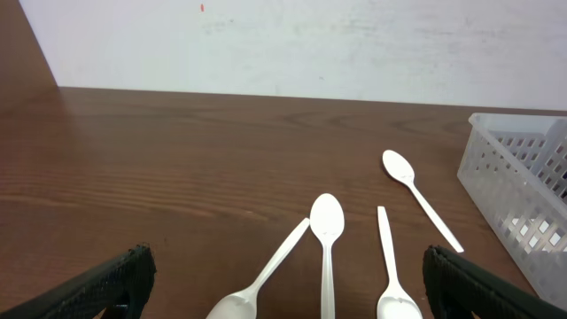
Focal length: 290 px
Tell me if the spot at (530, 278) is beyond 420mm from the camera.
No

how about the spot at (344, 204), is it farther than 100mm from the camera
Yes

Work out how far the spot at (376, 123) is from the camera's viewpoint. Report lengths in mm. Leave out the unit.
522

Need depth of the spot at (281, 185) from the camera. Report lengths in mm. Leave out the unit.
378

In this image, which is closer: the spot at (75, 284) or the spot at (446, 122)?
spot at (75, 284)

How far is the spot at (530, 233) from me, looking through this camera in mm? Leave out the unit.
262

